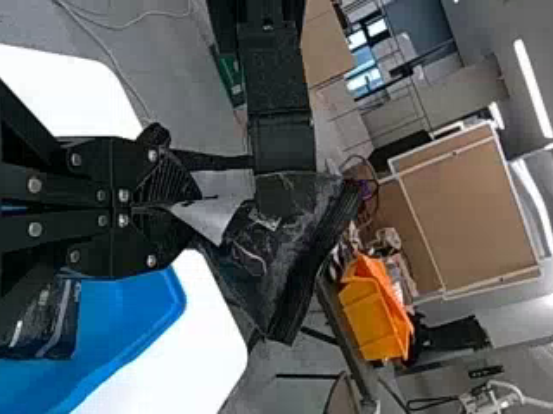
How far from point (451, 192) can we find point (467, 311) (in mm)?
2193

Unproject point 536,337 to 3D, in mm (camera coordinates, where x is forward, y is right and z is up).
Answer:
(4047, 3016, -1521)

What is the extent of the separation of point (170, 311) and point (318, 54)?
9.144 feet

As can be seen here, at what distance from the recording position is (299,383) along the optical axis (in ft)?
7.824

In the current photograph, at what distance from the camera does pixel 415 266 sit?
3.467 metres

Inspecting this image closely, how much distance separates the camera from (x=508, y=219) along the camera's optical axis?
3.162m

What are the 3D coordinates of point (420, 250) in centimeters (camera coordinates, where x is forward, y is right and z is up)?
(343.3, 136.7, -41.8)

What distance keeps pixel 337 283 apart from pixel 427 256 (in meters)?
2.413

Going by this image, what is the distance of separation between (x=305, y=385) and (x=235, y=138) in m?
1.881

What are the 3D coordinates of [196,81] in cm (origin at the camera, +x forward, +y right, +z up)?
(279.9, -57.8, 91.6)

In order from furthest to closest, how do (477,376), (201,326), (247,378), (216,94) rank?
(477,376) → (216,94) → (247,378) → (201,326)

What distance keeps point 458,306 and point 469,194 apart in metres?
2.103

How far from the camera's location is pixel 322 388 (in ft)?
8.531

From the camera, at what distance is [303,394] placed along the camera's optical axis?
237.9 cm

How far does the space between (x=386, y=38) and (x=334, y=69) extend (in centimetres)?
286.7

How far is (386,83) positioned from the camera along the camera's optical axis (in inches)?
207.25

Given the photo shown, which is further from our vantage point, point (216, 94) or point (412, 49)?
point (412, 49)

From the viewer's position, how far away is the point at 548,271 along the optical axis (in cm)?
417.0

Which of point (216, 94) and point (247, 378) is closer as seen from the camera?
point (247, 378)

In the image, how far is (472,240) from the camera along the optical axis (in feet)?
10.755

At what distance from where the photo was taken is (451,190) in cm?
327.8

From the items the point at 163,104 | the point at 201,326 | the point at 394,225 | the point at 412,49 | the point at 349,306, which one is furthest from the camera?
the point at 412,49

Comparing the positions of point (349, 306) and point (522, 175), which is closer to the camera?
point (349, 306)
